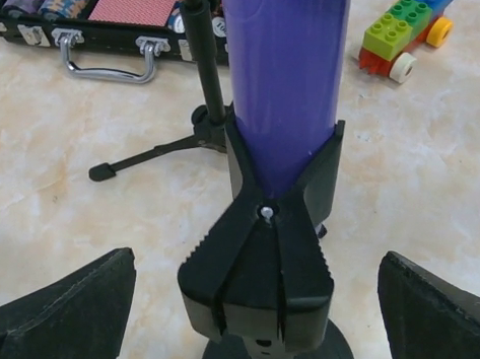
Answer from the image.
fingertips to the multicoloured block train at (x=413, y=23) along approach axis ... 30.8 cm
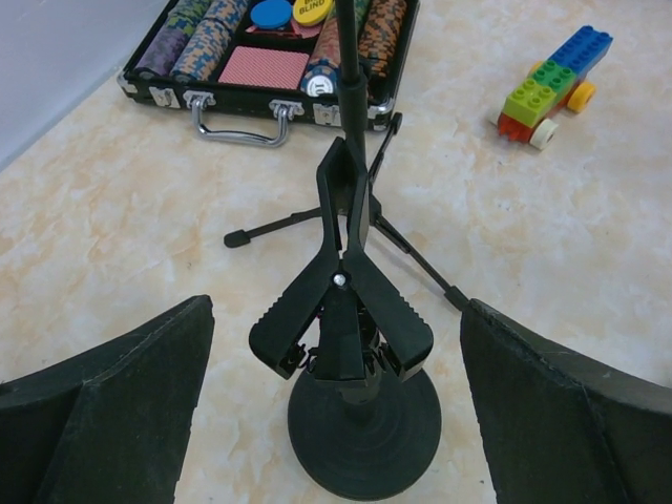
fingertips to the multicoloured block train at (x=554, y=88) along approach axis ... 29.2 cm
